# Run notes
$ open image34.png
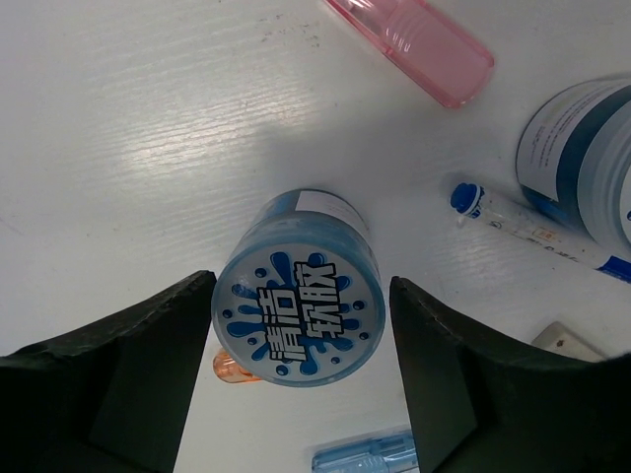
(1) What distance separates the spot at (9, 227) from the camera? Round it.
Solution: About 21 cm
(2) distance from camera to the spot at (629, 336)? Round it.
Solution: About 21 cm
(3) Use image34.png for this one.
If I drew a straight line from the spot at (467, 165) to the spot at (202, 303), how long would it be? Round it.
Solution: About 14 cm
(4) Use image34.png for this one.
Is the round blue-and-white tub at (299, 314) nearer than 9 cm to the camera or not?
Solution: No
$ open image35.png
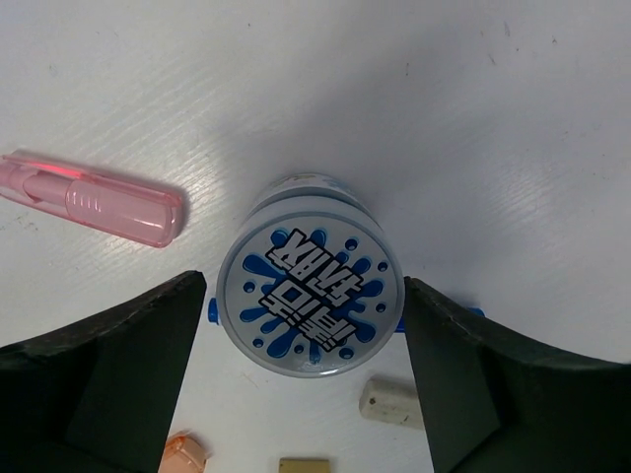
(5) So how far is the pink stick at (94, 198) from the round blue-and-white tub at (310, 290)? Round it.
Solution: About 11 cm
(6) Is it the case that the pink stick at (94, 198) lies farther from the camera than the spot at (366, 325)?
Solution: Yes
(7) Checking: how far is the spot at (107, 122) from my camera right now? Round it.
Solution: About 17 cm
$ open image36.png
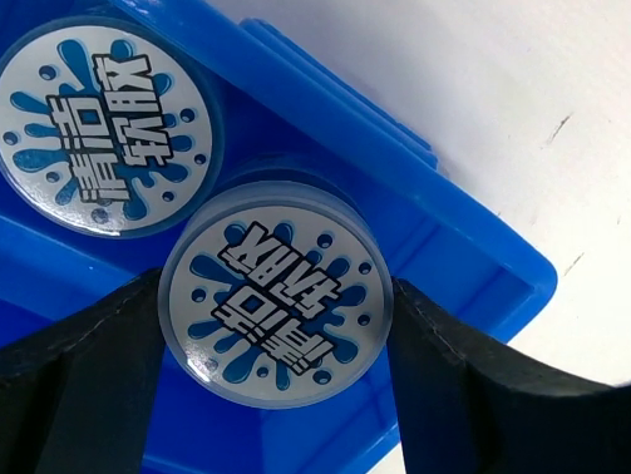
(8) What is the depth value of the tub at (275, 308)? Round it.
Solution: About 13 cm
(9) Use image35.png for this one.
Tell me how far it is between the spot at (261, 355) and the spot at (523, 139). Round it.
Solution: About 15 cm
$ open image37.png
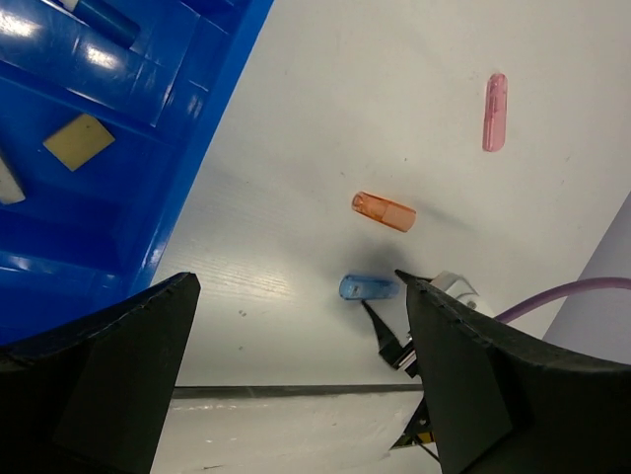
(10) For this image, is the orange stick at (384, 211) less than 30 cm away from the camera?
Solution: No
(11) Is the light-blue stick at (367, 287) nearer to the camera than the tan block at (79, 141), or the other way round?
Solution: The tan block
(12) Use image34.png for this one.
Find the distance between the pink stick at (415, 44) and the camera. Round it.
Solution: About 16 cm
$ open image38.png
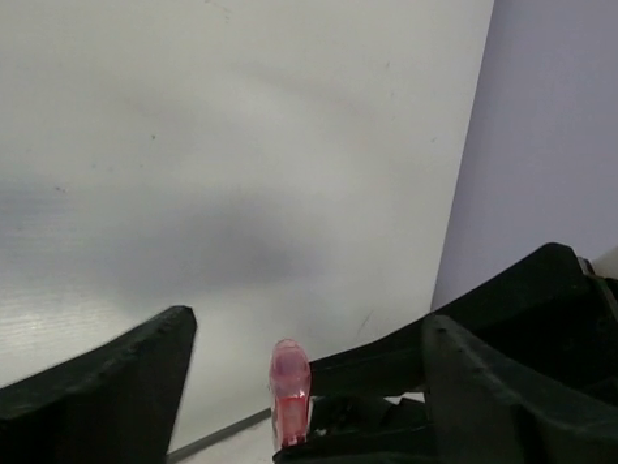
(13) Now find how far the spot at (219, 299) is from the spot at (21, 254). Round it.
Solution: About 18 cm
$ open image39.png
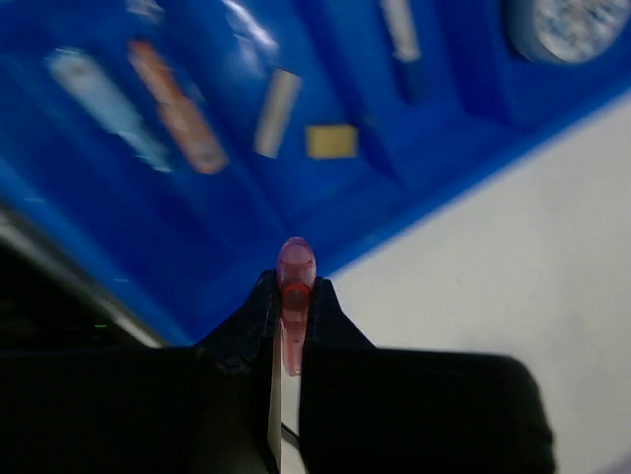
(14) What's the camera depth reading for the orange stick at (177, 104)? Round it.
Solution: About 23 cm
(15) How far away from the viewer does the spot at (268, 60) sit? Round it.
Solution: About 24 cm
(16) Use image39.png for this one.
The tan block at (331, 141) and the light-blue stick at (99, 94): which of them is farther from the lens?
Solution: The tan block
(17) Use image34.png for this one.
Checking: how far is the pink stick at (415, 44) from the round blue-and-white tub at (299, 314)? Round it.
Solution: About 12 cm
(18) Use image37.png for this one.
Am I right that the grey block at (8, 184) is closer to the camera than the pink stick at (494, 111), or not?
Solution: Yes
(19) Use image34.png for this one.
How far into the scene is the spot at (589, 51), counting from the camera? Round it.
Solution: About 17 cm
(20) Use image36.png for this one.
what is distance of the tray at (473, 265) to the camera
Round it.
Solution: About 20 cm
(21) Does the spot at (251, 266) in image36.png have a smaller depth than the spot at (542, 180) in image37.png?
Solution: Yes
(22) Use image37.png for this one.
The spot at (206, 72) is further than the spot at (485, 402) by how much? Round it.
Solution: About 13 cm
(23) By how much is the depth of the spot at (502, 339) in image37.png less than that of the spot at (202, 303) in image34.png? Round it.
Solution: 5 cm
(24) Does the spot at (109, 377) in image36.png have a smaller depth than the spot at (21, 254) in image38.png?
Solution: Yes
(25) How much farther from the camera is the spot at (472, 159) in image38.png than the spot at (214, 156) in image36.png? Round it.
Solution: 74 cm
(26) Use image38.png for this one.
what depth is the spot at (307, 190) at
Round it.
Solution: About 54 cm
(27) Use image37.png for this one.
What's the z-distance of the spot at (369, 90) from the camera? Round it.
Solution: About 34 cm
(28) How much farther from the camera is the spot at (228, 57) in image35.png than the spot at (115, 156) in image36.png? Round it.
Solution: 3 cm
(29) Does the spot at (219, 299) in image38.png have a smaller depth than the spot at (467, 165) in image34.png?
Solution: No
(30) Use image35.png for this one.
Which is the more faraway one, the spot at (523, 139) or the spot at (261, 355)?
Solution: The spot at (523, 139)
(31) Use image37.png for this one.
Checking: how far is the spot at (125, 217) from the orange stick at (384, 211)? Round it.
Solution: About 24 cm
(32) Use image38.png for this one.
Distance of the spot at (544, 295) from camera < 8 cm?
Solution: No
